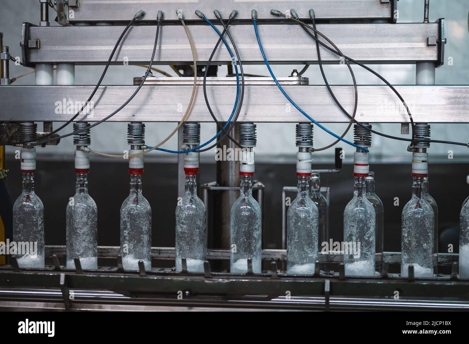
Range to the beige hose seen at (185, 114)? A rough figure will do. about 1.7 metres
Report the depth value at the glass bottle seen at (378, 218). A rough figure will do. about 1.8 metres
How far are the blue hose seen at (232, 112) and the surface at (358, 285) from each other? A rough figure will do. about 0.5 metres
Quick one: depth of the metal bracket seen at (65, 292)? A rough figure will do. about 1.6 metres
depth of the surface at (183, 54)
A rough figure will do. about 1.7 metres
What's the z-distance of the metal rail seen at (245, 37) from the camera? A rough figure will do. about 1.7 metres
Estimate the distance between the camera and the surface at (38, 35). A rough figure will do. about 1.7 metres
